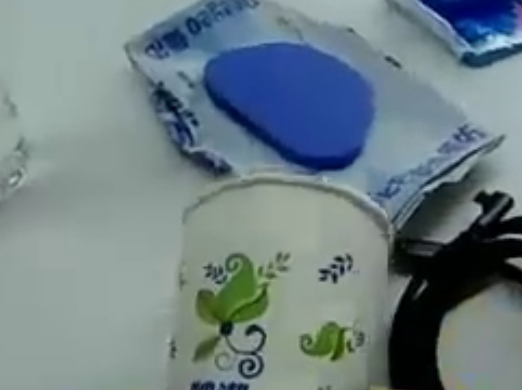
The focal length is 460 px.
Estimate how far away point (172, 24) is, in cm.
28.2
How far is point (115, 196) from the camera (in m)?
0.224
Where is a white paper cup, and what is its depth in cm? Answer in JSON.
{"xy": [284, 254], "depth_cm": 10.8}
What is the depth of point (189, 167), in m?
0.232
